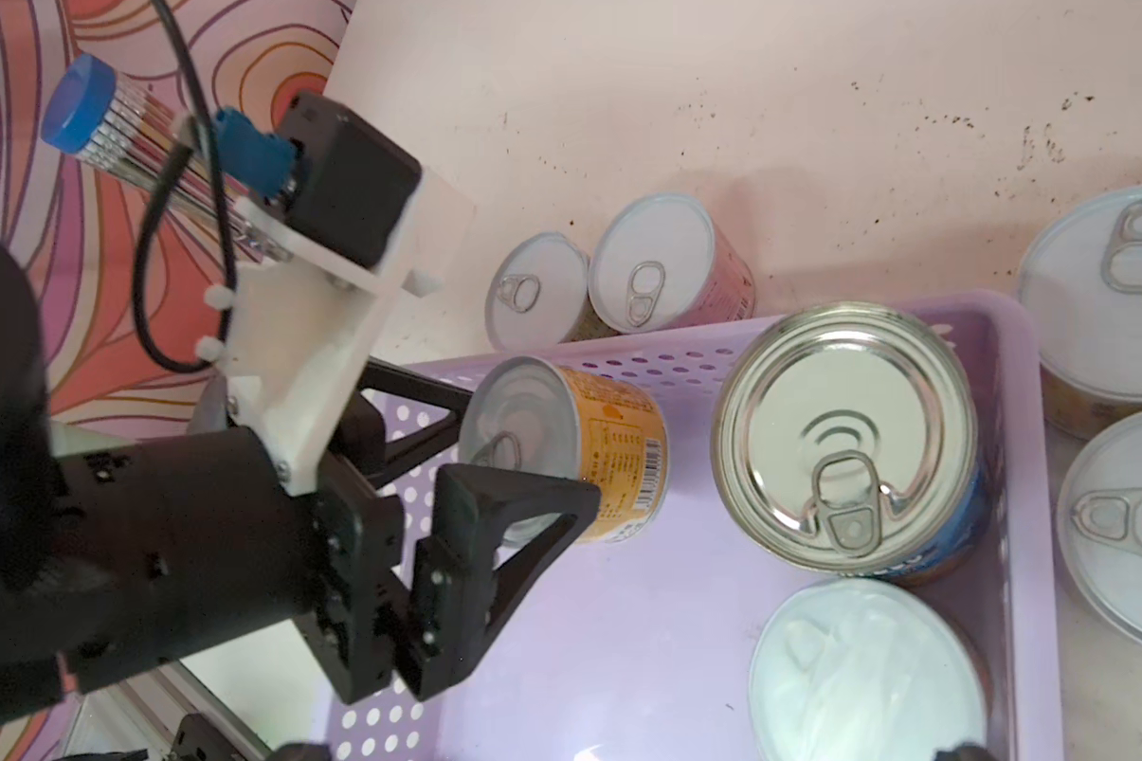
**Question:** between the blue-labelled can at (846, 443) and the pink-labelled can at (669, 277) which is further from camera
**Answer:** The pink-labelled can

